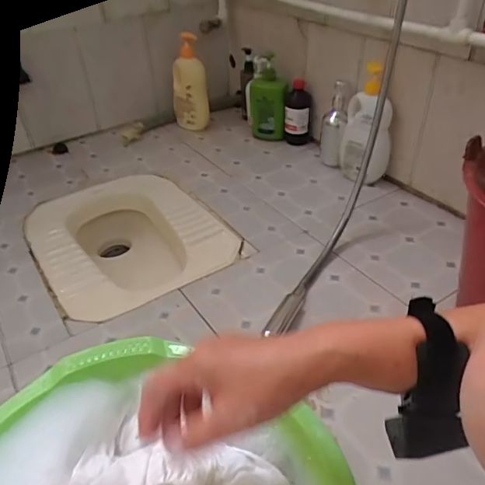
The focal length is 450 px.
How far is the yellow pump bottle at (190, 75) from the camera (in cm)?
130.9
